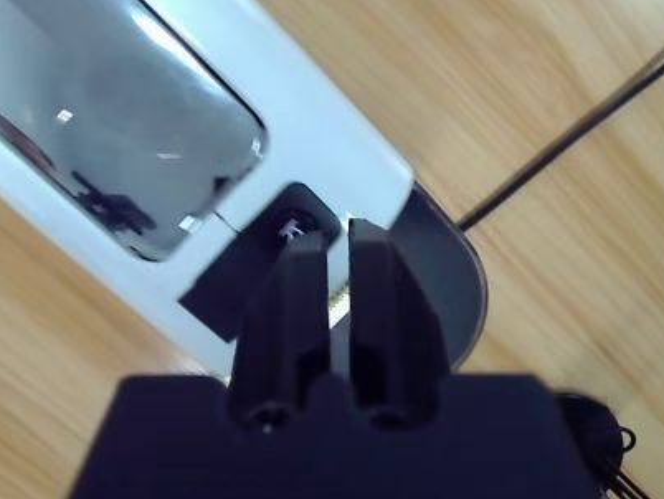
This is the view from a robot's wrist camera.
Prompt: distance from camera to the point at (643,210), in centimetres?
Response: 37.2

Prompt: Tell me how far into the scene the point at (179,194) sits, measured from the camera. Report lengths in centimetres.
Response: 13.0

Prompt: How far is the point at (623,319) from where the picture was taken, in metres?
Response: 0.386

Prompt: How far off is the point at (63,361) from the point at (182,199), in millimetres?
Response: 290

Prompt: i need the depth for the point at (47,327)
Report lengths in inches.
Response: 13.8

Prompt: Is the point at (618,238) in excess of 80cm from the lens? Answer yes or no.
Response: No

